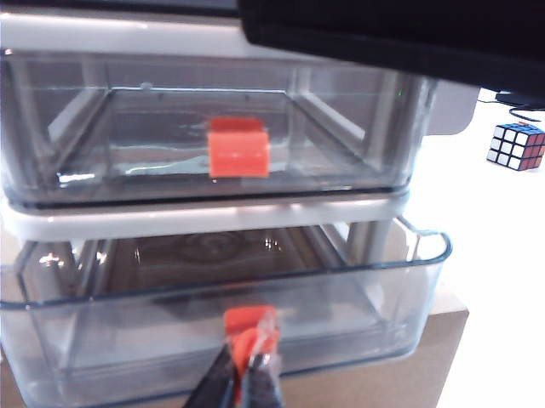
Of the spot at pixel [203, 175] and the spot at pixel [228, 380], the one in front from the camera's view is the spot at pixel [228, 380].
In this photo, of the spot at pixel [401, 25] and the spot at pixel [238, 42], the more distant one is the spot at pixel [238, 42].
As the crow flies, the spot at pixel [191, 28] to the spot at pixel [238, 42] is 0.5 inches.
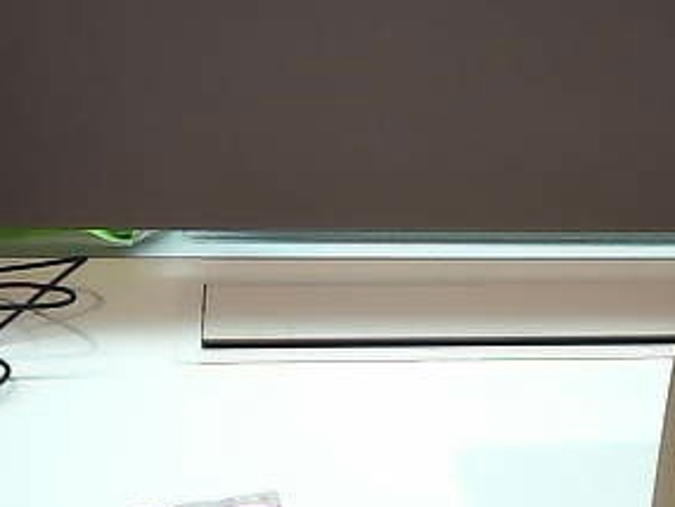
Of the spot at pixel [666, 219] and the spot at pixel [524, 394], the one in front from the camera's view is the spot at pixel [524, 394].
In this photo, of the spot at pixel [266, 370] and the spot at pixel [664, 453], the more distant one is the spot at pixel [266, 370].
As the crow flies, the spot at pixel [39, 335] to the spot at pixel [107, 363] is 2.0 inches.
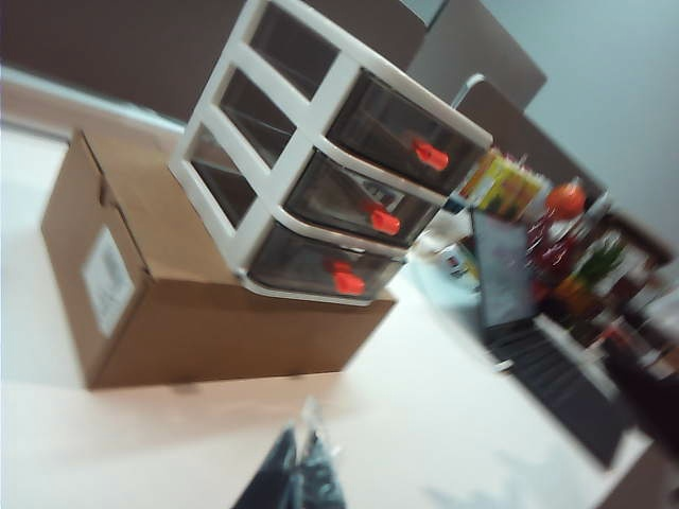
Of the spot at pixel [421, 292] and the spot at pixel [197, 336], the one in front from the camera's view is the spot at pixel [197, 336].
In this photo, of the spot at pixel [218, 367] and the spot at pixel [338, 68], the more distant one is the spot at pixel [218, 367].
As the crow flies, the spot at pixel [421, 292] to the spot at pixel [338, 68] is 21.0 inches.
